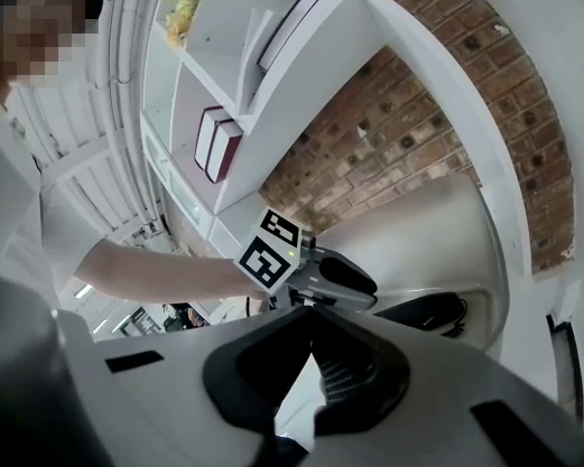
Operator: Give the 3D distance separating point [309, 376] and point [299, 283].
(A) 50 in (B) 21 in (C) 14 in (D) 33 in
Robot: (C) 14 in
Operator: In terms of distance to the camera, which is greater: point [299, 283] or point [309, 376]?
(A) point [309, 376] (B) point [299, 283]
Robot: (A) point [309, 376]
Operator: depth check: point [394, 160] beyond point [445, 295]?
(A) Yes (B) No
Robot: (A) Yes
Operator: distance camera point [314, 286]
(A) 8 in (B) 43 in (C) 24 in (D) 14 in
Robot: (A) 8 in
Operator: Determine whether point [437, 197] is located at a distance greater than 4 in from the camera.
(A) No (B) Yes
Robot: (B) Yes
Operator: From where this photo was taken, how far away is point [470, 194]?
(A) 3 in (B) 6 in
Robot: (B) 6 in
